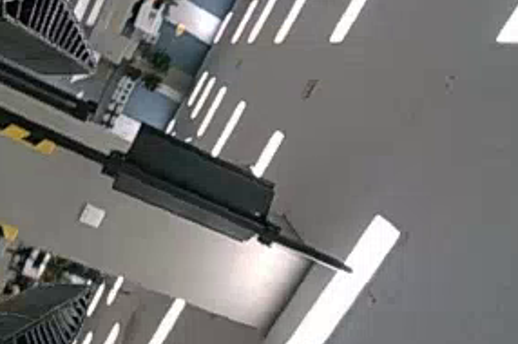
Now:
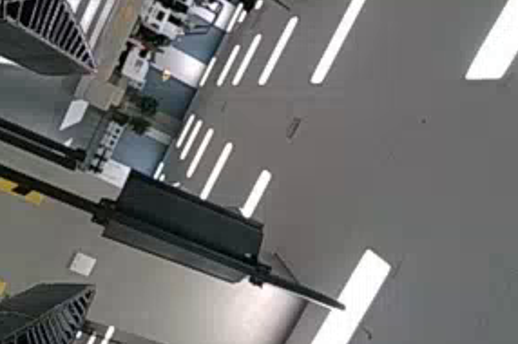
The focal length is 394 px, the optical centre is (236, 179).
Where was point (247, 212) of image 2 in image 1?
[258, 171]
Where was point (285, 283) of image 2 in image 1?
[293, 243]
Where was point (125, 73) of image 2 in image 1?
[138, 25]
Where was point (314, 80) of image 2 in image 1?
[333, 39]
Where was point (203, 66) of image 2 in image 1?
[219, 21]
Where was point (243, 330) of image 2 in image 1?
[248, 286]
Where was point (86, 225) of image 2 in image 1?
[95, 177]
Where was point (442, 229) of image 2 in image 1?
[457, 198]
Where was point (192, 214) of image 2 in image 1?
[203, 171]
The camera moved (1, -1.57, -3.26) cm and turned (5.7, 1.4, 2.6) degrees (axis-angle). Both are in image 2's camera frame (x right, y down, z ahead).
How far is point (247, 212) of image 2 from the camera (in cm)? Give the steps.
In image 1: (258, 171)
Lens distortion: small
With the camera's turn undone = (258, 171) rotated by (-5.7, -1.4, -2.6) degrees = (249, 209)
Disparity in y = 209 − 212 = -3 px, too small to triangulate
Estimated depth ≈ 461.1 cm
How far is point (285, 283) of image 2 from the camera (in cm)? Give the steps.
In image 1: (293, 243)
Lens distortion: small
With the camera's turn undone = (293, 243) rotated by (-5.7, -1.4, -2.6) degrees = (288, 281)
Disparity in x = 288 − 285 = 3 px, too small to triangulate
Estimated depth ≈ 185.4 cm
